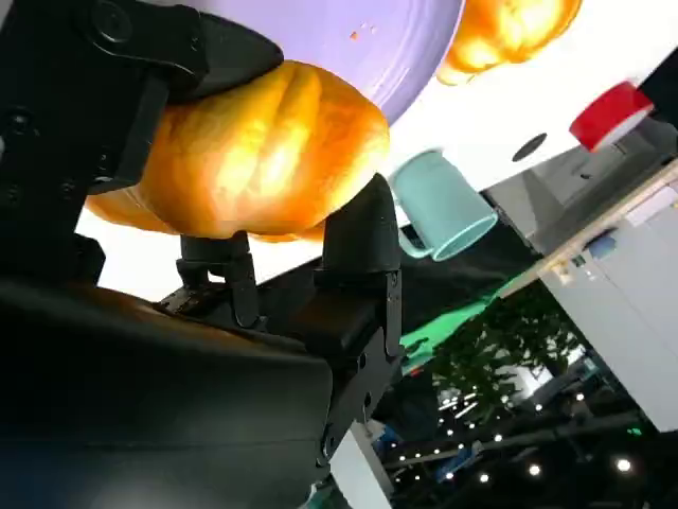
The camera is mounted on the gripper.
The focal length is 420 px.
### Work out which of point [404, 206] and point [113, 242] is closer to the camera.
Point [113, 242]

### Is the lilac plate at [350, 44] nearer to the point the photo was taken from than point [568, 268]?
Yep

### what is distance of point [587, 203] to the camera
Roughly 173.2 cm

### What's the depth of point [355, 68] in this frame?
Roughly 25.9 cm

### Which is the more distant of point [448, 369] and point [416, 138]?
Point [448, 369]

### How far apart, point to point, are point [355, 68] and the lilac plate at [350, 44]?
Roughly 1.9 cm

